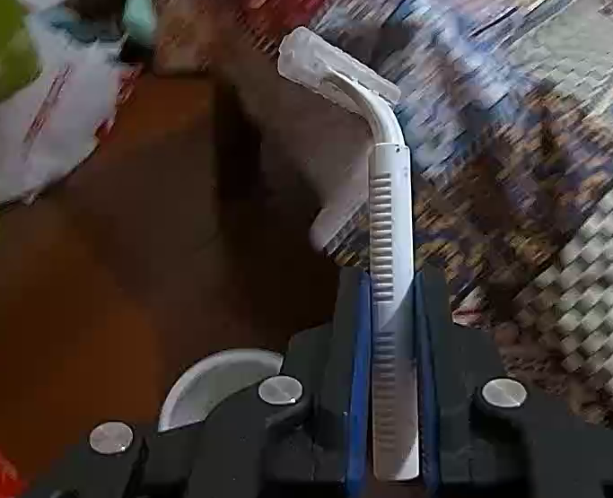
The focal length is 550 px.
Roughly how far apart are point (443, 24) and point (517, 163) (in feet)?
0.43

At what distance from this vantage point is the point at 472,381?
0.09m

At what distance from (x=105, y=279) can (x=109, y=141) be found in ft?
0.87

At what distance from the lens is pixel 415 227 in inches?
18.38

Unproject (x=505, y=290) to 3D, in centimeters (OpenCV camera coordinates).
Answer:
(17.0, 3.9, 45.7)

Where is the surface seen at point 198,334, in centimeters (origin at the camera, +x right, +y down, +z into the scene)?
(-15.8, 12.7, 79.2)

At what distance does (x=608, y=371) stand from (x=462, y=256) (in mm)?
166

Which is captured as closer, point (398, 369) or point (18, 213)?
point (398, 369)

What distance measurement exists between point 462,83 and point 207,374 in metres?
0.40

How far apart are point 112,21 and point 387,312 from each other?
3.749 feet

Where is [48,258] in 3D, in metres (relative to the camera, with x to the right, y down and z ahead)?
(-0.413, 0.031, 0.814)

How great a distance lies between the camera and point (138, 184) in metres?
0.90

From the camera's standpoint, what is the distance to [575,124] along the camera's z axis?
0.43 metres

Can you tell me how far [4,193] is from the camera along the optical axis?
813mm

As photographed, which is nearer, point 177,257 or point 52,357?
point 52,357

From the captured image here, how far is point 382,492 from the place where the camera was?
700 millimetres

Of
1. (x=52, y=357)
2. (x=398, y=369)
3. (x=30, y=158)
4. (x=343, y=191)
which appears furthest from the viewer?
(x=30, y=158)

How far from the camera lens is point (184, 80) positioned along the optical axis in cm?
101.6

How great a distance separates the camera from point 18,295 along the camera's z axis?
30.58 inches

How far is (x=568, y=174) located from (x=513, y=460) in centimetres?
40.1

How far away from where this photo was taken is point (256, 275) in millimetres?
847

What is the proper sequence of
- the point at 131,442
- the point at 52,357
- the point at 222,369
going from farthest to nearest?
the point at 52,357
the point at 222,369
the point at 131,442

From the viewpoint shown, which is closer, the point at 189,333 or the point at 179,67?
the point at 179,67
